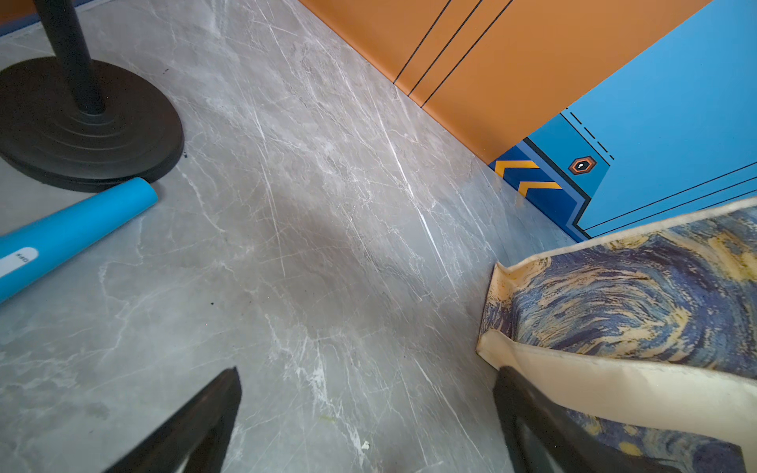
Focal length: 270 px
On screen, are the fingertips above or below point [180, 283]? In the image, the fingertips are below point [180, 283].
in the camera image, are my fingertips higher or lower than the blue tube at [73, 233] The fingertips are lower in the camera image.
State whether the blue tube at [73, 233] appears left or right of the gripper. Left, that's it.
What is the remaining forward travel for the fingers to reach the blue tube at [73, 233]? Looks like 9.0 centimeters.
